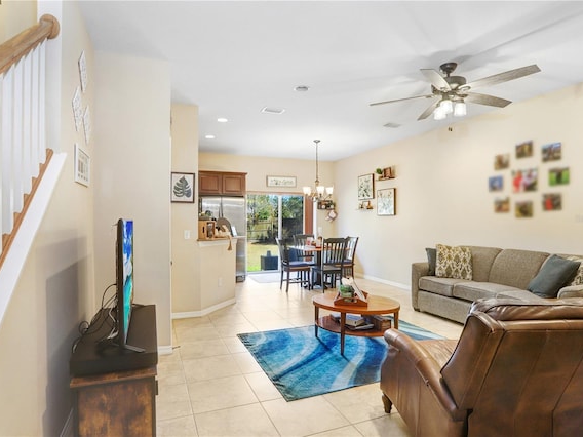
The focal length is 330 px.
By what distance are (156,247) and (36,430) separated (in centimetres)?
182

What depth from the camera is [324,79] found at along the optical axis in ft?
12.1

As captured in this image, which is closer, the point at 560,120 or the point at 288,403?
the point at 288,403

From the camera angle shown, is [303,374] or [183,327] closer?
[303,374]

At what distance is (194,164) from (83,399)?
3156 millimetres

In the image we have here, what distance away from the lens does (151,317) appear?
2383 millimetres

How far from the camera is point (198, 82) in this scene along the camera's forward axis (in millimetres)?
3718

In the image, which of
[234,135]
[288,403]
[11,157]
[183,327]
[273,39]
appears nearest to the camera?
[11,157]

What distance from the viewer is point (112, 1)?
2.34 m

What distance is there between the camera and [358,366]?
2.99m

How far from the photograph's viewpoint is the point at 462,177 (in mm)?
5304

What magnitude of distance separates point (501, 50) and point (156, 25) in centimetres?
304

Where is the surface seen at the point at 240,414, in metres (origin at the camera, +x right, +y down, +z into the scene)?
(-0.35, 1.34, 2.25)

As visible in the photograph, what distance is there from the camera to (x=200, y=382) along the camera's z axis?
2.69 metres

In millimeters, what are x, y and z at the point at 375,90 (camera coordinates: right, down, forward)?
(1003, -1537, 4011)

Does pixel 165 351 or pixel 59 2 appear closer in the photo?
pixel 59 2

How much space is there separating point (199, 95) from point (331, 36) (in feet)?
6.43

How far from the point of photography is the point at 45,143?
1818mm

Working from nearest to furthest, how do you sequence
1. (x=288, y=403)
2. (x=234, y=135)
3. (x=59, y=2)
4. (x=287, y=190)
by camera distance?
(x=59, y=2) < (x=288, y=403) < (x=234, y=135) < (x=287, y=190)

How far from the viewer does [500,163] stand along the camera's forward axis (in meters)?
4.72

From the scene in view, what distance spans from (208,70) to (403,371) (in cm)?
323

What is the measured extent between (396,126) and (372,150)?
1.78 m

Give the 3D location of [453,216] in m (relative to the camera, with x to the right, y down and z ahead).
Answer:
(2.63, -0.03, 5.46)
